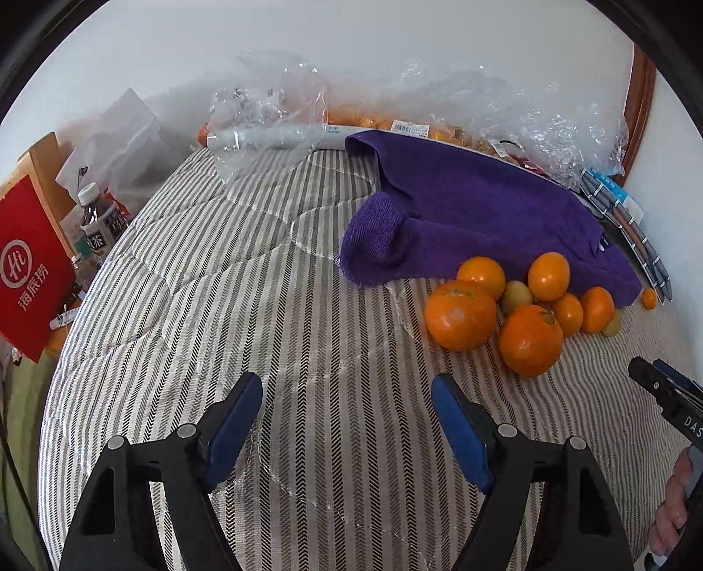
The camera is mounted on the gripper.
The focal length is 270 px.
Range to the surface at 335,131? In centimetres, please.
About 29.2 centimetres
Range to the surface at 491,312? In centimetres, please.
About 13.5 centimetres
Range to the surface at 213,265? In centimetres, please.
About 17.5 centimetres
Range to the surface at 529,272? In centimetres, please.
About 15.5 centimetres
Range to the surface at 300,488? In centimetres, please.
About 9.7 centimetres
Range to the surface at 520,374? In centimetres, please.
About 13.2 centimetres
